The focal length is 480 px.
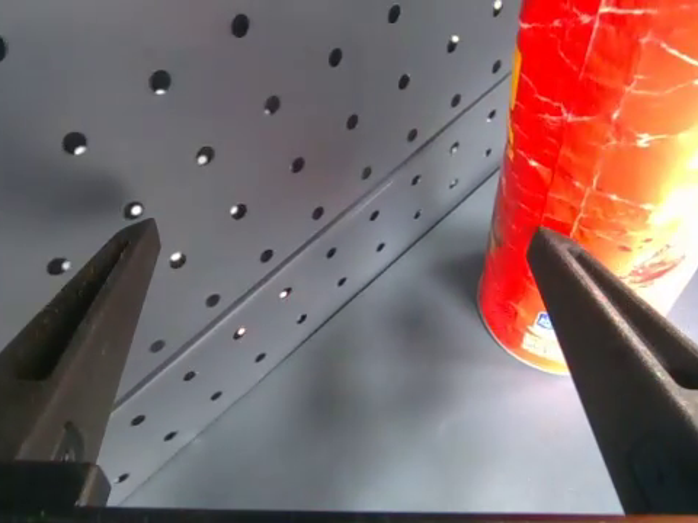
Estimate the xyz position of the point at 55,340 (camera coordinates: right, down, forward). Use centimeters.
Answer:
(-5.4, 1.5, 8.3)

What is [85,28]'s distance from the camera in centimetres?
9.9

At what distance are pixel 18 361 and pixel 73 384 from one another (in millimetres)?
10

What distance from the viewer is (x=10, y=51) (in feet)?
0.295

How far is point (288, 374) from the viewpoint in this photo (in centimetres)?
21.5

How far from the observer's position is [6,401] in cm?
6.9

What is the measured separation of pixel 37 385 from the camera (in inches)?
2.85

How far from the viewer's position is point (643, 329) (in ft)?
0.317

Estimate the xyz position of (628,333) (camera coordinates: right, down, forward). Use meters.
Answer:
(0.053, 0.014, 0.094)

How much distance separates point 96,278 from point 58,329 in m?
0.015

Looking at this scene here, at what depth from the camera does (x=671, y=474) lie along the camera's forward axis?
8.1cm

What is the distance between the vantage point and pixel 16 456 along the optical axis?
0.203ft

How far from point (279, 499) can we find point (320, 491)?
0.017m

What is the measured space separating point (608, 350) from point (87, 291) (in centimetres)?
10.6

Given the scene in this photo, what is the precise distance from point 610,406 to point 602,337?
0.043 feet

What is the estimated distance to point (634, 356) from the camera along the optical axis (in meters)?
0.090

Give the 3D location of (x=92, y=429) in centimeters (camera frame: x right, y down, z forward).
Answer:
(-4.8, 3.2, 8.5)
